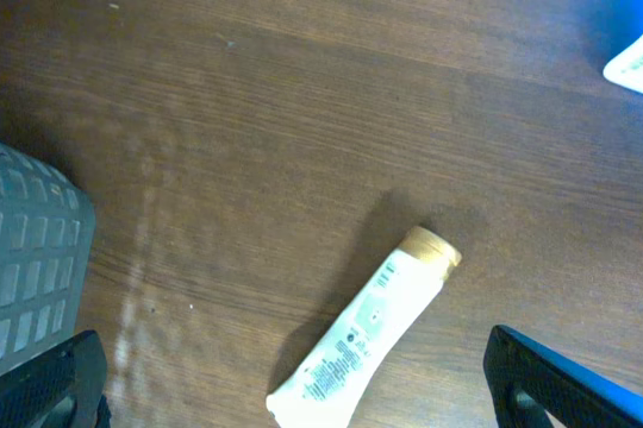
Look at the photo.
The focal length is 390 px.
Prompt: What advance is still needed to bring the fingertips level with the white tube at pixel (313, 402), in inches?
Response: around 5.7 inches

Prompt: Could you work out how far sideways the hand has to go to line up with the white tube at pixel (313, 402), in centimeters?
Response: right 1.4 centimeters

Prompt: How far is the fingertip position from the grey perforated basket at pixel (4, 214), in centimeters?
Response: around 22.9 centimeters

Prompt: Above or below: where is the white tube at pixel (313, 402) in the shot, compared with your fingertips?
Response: below

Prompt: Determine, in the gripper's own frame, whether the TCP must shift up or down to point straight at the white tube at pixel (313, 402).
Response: down

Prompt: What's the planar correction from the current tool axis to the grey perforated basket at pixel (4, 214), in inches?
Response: left 7.1 inches, down 1.2 inches

